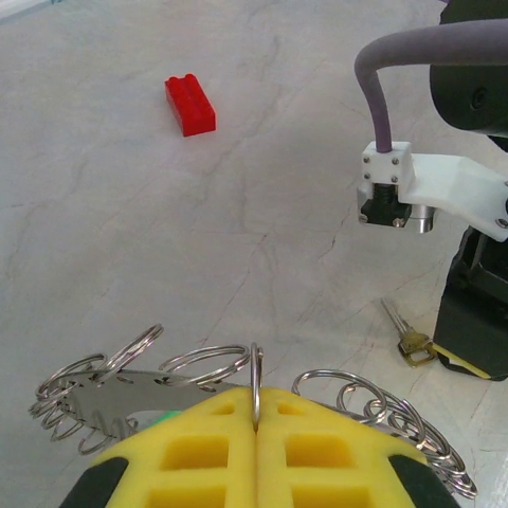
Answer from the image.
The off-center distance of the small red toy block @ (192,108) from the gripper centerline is 2.2 inches to the left.
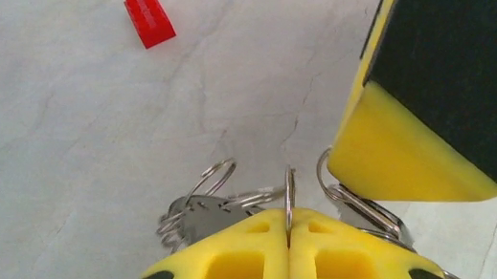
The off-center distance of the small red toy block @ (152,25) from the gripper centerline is 5.0 inches to the left.
